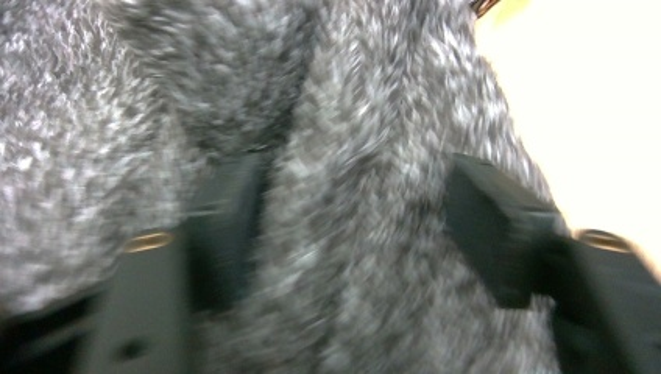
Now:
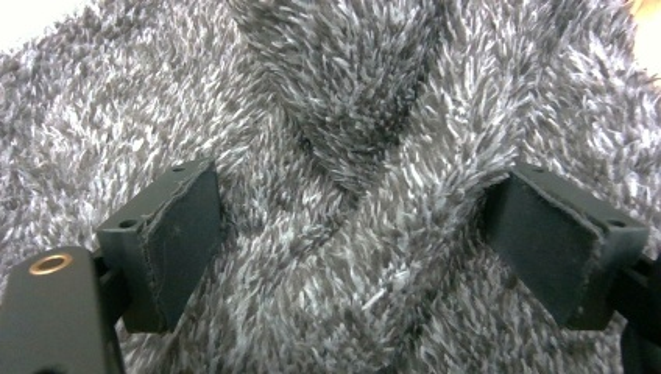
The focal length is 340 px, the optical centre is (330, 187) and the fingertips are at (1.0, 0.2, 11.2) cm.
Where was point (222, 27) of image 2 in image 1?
[109, 31]
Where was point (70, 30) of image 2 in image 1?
out of view
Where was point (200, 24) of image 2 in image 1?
[82, 28]
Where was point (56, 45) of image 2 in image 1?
out of view
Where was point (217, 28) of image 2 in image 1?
[104, 32]
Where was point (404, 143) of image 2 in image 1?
[293, 138]
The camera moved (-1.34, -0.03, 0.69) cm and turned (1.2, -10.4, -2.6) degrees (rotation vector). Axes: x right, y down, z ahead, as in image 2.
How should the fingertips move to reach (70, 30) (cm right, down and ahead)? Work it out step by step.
Match in image 1: out of view, so can't triangulate
Depth ≈ 11.0 cm
Right of the camera = (x − centre x) × depth ÷ focal length = (70 − 330) × 11.0 ÷ 340 = -8.4 cm
Down from the camera = (y − centre y) × depth ÷ focal length = (30 − 187) × 11.0 ÷ 340 = -5.1 cm
Offset = (right, down, depth) − fingertips = (-8.4, -5.1, 11.0) − (1.0, 0.2, 11.2) = (-9.4, -5.3, -0.2) cm
Would closing now pinch that exact spot? no
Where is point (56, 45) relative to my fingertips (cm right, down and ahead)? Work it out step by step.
Match in image 1: out of view, so can't triangulate
Depth ≈ 10.9 cm
Right of the camera = (x − centre x) × depth ÷ focal length = (56 − 330) × 10.9 ÷ 340 = -8.8 cm
Down from the camera = (y − centre y) × depth ÷ focal length = (45 − 187) × 10.9 ÷ 340 = -4.6 cm
Offset = (right, down, depth) − fingertips = (-8.8, -4.6, 10.9) − (1.0, 0.2, 11.2) = (-9.8, -4.8, -0.3) cm
Would closing now pinch that exact spot? no
